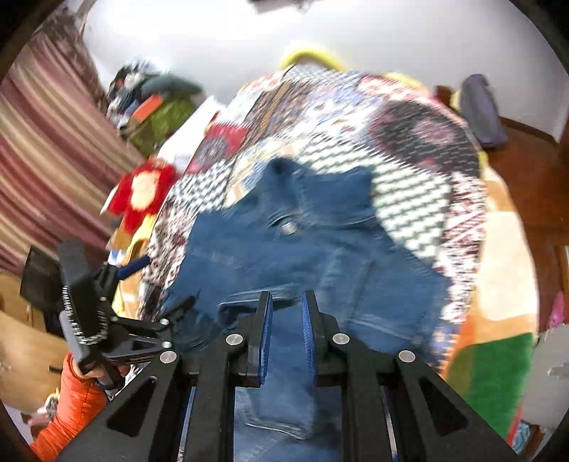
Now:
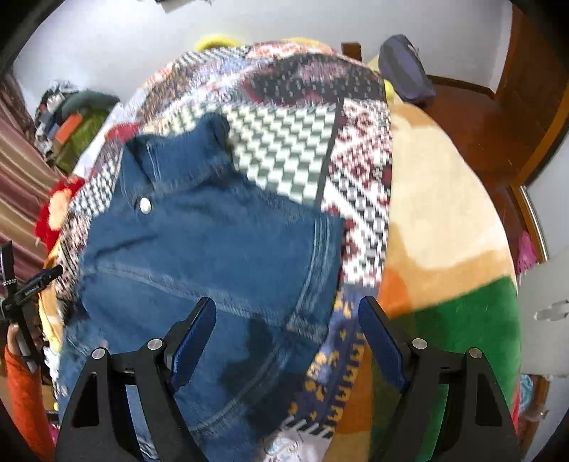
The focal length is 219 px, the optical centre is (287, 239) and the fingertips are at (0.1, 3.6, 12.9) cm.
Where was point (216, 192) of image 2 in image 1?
[363, 236]
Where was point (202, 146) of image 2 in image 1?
[356, 195]
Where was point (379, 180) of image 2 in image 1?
[475, 253]
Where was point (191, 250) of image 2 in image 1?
[337, 279]
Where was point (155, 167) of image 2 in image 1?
[302, 196]
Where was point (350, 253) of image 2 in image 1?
[447, 301]
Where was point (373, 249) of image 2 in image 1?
[462, 301]
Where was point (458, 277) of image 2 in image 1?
[503, 328]
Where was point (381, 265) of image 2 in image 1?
[465, 313]
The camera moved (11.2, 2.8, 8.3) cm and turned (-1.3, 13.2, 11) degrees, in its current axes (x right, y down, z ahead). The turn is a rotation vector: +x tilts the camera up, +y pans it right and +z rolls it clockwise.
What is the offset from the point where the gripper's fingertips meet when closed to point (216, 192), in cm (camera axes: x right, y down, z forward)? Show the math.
Match in image 1: (363, 236)
Lens distortion: too large to triangulate
Estimated depth ≈ 23.1 cm
Right of the camera ≈ -7.9 cm
Down from the camera ≈ -5.3 cm
Offset = (right, down, depth) − fingertips = (-7.9, -5.3, 23.1) − (0.1, 3.6, 12.9) = (-8.0, -8.9, 10.2) cm
Would closing now pinch that exact spot? no
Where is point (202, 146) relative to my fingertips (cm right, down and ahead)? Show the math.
Match in image 1: (356, 195)
Lens distortion: too large to triangulate
Estimated depth ≈ 22.3 cm
Right of the camera ≈ -9.8 cm
Down from the camera ≈ -10.7 cm
Offset = (right, down, depth) − fingertips = (-9.8, -10.7, 22.3) − (0.1, 3.6, 12.9) = (-9.9, -14.3, 9.4) cm
Would closing now pinch that exact spot? no
